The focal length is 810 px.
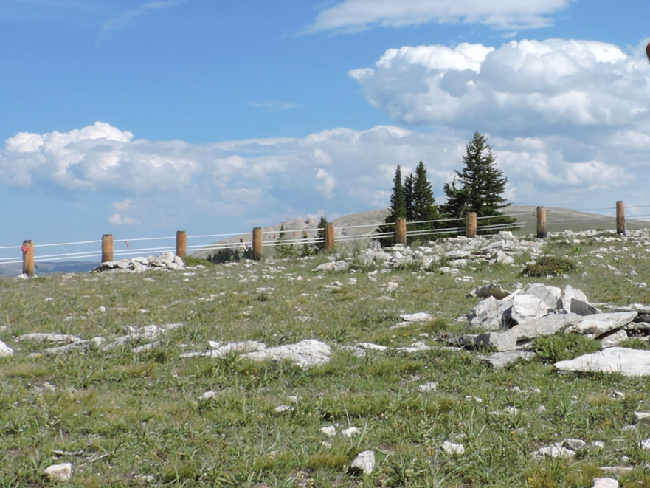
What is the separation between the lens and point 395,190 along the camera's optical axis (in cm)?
4476

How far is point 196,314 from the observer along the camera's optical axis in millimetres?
12490

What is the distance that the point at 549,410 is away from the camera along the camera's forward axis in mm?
6086

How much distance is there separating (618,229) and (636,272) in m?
11.3

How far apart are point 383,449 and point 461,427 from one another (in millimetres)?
705

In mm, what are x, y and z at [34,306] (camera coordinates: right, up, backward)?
(-4468, -982, -14072)

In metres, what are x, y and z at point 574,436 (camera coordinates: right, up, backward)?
(1.76, -1.37, -5.53)

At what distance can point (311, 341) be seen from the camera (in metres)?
8.78

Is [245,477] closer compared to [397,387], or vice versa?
[245,477]

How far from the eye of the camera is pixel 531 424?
578 cm

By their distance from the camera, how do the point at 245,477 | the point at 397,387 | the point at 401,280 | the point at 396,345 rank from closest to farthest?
the point at 245,477, the point at 397,387, the point at 396,345, the point at 401,280

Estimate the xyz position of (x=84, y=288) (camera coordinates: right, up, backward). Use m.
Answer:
(-4.74, -0.90, -17.90)

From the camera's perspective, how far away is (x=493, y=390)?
22.5 ft

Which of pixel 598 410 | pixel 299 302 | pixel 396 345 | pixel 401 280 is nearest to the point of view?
pixel 598 410

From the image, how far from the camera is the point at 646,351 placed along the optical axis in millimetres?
7507

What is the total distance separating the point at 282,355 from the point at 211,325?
295cm

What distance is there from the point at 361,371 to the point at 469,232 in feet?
66.9

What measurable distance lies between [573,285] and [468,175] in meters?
24.9

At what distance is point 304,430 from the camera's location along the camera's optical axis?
5988 millimetres

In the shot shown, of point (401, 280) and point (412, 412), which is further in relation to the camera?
point (401, 280)

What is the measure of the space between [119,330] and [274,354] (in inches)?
129

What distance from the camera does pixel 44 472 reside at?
5.45 metres
